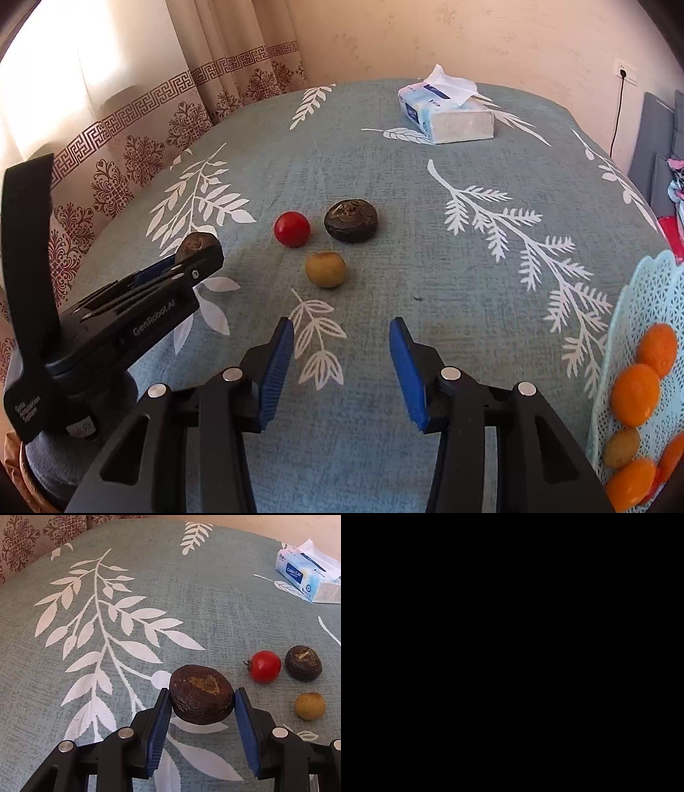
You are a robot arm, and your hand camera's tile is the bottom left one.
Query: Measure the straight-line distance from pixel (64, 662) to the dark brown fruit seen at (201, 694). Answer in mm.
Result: 130
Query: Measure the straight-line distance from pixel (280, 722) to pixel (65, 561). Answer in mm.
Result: 370
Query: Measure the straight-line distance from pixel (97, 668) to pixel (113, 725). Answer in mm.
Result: 55
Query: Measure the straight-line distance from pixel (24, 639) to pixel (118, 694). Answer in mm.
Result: 125
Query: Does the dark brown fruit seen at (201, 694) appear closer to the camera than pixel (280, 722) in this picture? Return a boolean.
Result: True
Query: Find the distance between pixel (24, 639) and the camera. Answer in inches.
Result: 7.1
